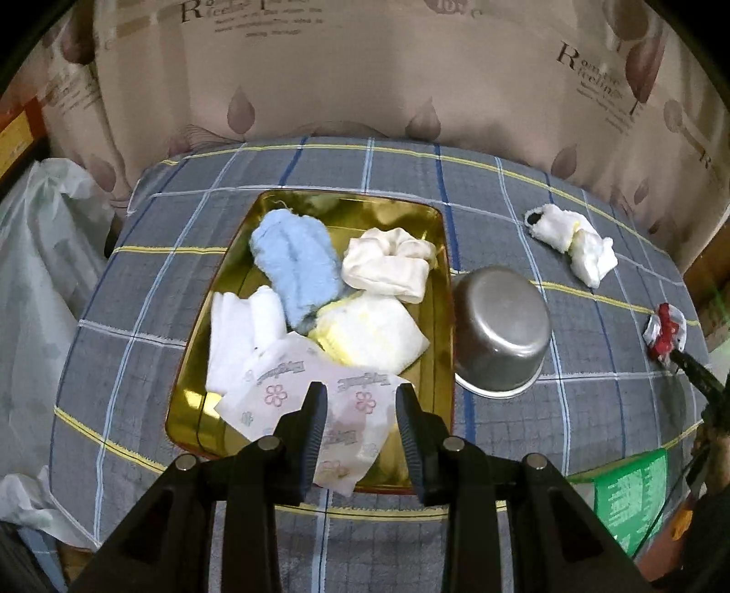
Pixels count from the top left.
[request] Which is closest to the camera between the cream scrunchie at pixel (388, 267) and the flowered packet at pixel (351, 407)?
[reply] The flowered packet is nearer the lens.
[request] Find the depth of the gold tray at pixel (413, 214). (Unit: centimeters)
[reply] Roughly 25.6 cm.
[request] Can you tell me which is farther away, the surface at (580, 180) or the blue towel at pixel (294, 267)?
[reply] The surface at (580, 180) is the more distant one.
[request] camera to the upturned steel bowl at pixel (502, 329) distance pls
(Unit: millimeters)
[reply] I'd estimate 195 mm.
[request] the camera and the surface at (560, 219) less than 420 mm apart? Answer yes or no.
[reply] Yes
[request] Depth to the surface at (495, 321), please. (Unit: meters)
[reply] It's about 0.198 m away.
